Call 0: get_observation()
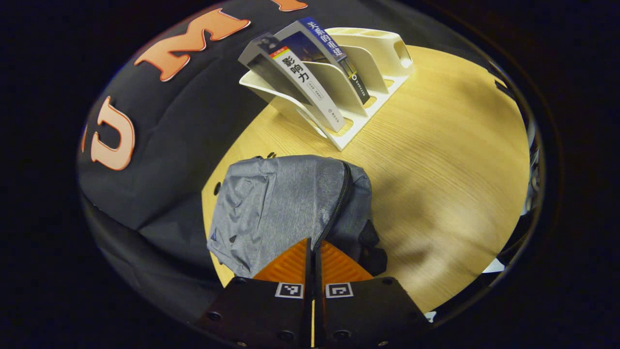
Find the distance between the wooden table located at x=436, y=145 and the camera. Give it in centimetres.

18.0 cm.

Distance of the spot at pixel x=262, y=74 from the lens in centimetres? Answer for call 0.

24.4 cm.

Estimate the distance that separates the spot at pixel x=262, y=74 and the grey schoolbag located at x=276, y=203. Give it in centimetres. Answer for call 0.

29.3 cm.

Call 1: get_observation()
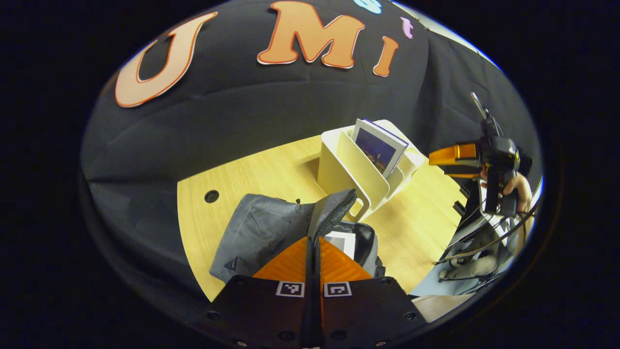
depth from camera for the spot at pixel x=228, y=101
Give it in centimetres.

34.9 cm.

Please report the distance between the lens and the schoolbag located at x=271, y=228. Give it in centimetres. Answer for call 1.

36.0 cm.

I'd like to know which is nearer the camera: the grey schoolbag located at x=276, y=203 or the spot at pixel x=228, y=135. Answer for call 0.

The grey schoolbag located at x=276, y=203.

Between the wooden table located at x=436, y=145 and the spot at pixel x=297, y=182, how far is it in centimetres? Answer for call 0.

23.6 cm.

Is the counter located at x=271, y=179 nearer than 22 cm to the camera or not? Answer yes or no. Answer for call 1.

No.

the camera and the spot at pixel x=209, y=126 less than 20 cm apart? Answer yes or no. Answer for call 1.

No.

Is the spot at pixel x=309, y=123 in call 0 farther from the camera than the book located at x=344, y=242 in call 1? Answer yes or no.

No.

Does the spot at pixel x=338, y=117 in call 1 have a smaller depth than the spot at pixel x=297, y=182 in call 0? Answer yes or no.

No.

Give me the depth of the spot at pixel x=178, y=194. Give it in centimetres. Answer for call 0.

51.6 cm.

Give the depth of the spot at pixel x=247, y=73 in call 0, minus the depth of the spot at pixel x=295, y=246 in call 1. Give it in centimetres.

15.2 cm.

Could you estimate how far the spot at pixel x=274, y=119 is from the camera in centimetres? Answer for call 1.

50.6 cm.

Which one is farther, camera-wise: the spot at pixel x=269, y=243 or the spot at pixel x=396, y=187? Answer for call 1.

The spot at pixel x=396, y=187.

